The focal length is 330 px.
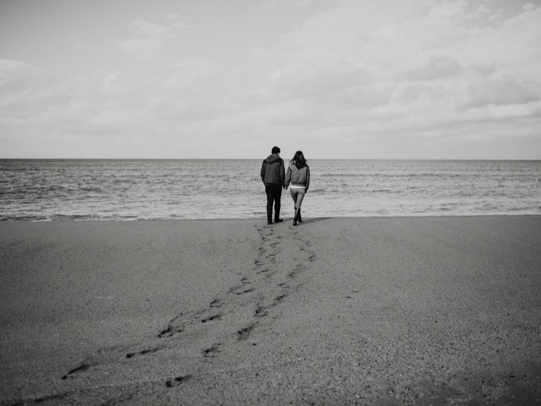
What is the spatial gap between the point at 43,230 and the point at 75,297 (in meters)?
4.25

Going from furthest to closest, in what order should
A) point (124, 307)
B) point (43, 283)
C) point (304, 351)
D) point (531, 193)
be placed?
point (531, 193) > point (43, 283) > point (124, 307) > point (304, 351)

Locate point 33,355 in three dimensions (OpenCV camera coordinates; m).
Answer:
(-2.19, 1.40, 3.00)

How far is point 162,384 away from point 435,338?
2590 mm

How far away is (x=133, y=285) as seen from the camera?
4778 millimetres

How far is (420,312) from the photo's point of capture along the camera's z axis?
3957 millimetres

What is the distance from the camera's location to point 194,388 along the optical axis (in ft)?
8.40

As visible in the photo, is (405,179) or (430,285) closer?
(430,285)

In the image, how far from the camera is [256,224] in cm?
922

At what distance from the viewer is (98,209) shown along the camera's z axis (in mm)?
13847

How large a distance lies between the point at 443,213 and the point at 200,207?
10285mm

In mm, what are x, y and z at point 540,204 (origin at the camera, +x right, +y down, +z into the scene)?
(13065, 75, 16795)

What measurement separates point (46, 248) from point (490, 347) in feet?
23.2

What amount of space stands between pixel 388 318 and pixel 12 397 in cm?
352

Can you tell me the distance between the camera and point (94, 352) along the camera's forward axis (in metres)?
3.05

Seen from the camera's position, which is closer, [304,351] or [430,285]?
[304,351]

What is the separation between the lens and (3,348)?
3.11 meters

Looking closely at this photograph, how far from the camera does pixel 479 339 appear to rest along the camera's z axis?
338cm

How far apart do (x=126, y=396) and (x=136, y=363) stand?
42 centimetres

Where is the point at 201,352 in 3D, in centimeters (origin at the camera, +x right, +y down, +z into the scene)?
(-63, 136, 303)

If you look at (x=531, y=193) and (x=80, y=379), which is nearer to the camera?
(x=80, y=379)

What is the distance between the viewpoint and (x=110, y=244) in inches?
263

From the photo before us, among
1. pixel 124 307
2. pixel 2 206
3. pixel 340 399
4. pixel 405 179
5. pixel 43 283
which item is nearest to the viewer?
pixel 340 399
